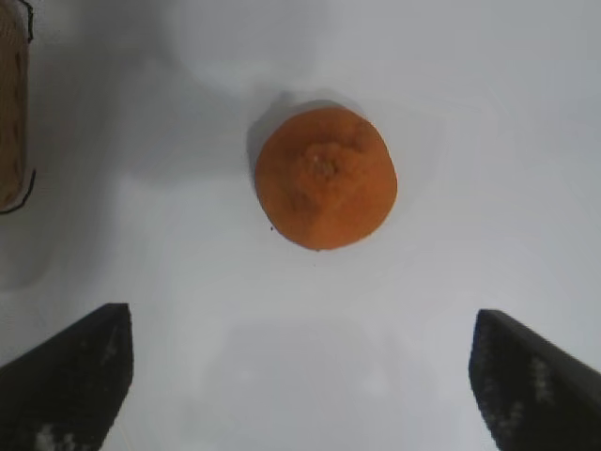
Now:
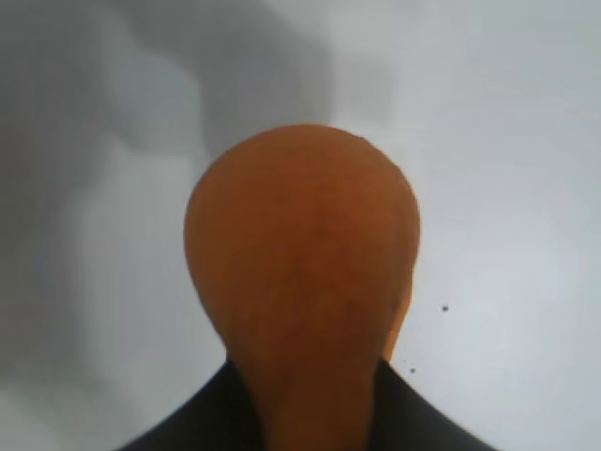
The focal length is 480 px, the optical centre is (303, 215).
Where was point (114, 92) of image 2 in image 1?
[168, 39]
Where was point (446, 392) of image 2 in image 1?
[398, 248]
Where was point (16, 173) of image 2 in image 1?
[95, 97]
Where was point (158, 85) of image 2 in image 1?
[197, 34]
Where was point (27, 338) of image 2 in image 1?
[87, 225]
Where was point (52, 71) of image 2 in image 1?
[128, 27]
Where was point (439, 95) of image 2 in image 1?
[379, 32]
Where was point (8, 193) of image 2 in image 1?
[88, 112]
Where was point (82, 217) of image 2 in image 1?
[138, 128]
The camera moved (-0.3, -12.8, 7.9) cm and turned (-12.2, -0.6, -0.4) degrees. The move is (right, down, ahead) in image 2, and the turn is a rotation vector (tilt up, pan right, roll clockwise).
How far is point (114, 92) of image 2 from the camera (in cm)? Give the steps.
Same point in image 1: (168, 39)
Lens distortion: small
Corrected for the turn = (168, 39) rotated by (12.2, 0.6, 0.4) degrees = (160, -89)
Parallax in y = -89 - 92 = -181 px
Pixels from centre = -89 - 215 = -304 px
Depth = (focal length * move down - pixels from centre * move ahead) / parallax = (480 * (-12.8) - (-304) * 7.9) / (-181) = (-6144 - (-2401.6)) / (-181) = -3742.4 / (-181) = 20.7 cm
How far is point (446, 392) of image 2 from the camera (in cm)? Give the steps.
Same point in image 1: (398, 248)
Lens distortion: small
Corrected for the turn = (398, 248) rotated by (12.2, 0.6, 0.4) degrees = (404, 146)
Parallax in y = 146 - 392 = -246 px
Pixels from centre = 146 - 215 = -69 px
Depth = (focal length * move down - pixels from centre * move ahead) / parallax = (480 * (-12.8) - (-69) * 7.9) / (-246) = (-6144 - (-545.1)) / (-246) = -5598.9 / (-246) = 22.8 cm
